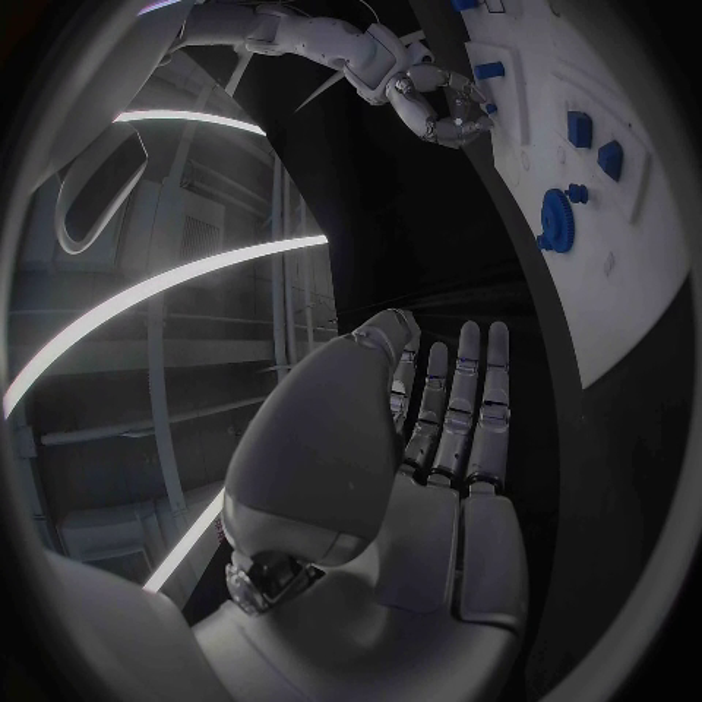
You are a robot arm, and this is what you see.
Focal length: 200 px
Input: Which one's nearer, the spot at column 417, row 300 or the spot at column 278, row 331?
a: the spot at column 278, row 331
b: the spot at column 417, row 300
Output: b
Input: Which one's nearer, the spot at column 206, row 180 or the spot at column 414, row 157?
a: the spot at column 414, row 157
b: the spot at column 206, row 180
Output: a
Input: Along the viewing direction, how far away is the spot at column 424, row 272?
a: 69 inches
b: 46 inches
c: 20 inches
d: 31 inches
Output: b
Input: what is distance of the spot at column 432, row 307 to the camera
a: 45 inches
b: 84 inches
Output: a
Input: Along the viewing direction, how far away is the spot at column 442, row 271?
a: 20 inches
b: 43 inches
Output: b
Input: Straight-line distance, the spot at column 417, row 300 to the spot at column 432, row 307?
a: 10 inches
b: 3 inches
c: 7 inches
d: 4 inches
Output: d
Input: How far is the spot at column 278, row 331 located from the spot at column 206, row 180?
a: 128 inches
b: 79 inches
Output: b
